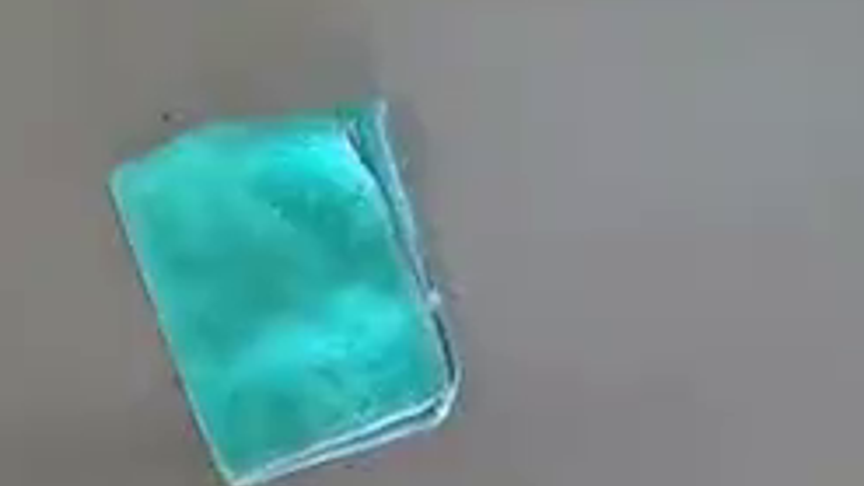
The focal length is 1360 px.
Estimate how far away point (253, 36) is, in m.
0.57
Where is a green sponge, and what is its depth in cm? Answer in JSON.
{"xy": [281, 291], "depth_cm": 57.4}
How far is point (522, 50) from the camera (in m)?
0.57
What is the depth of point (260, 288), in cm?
57.4
